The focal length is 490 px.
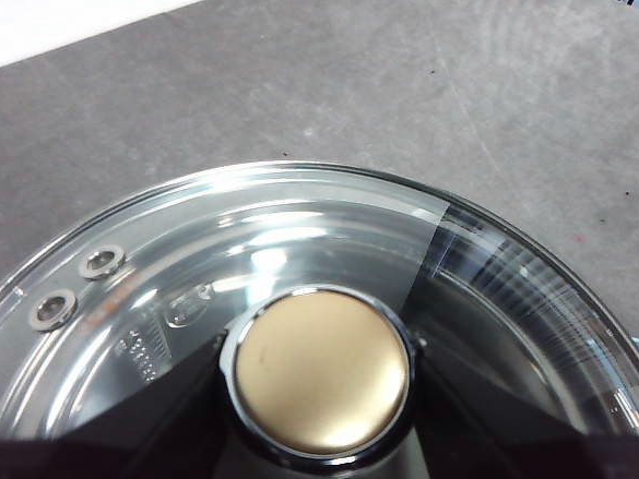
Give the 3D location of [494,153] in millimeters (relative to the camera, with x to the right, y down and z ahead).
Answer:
(172, -85, 489)

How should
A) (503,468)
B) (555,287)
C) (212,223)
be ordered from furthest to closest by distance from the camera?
(212,223), (555,287), (503,468)

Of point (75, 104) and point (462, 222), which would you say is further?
point (75, 104)

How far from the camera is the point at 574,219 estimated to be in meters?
0.442

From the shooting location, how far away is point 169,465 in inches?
3.36

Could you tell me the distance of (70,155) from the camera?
456 mm

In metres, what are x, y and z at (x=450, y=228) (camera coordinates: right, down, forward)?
(0.045, -0.004, 0.171)

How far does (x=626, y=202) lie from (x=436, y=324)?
387 millimetres

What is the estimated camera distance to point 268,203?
0.588 ft

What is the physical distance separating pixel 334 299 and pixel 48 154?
1.422 ft

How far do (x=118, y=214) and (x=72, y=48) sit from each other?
48.7 centimetres

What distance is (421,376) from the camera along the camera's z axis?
0.109m

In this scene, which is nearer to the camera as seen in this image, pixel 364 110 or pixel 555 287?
pixel 555 287

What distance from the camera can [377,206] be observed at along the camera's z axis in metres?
0.178

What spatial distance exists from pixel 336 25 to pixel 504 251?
0.531 meters

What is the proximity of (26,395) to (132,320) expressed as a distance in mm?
35

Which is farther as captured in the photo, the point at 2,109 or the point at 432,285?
the point at 2,109

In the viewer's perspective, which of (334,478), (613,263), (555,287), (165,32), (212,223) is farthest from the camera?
(165,32)

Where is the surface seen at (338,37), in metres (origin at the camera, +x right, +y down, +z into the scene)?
(0.022, -0.244, 0.602)

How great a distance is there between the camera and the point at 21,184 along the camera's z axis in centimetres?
43.2

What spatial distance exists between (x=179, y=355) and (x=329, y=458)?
7.9 cm

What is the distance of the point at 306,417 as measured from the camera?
0.098m

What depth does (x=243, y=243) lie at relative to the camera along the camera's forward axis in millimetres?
175
